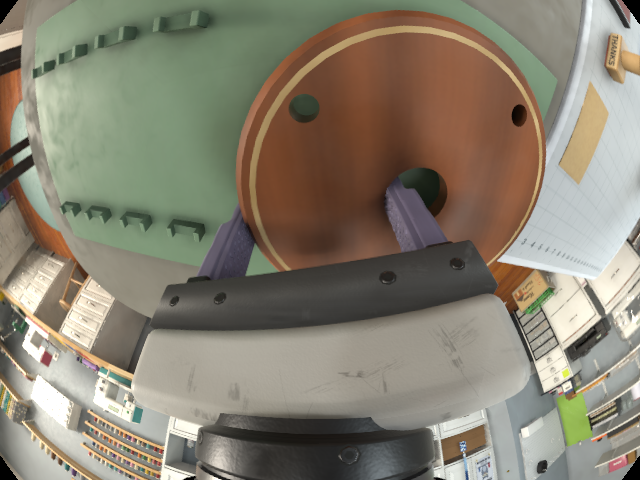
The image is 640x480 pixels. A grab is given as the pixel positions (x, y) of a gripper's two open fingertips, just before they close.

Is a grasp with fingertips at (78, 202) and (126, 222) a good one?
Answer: No

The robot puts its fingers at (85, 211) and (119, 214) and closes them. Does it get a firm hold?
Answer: Yes

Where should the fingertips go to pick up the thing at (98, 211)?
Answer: [[96, 226], [109, 199]]

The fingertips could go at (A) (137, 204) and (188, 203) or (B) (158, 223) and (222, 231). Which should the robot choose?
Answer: B

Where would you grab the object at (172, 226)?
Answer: [[185, 211], [191, 241]]

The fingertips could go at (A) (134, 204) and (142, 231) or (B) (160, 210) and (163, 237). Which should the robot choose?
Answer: A

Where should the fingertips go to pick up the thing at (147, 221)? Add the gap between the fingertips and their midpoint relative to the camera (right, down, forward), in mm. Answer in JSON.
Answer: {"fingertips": [[118, 212], [159, 225]], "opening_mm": 53, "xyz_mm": [-170, -20, 170]}

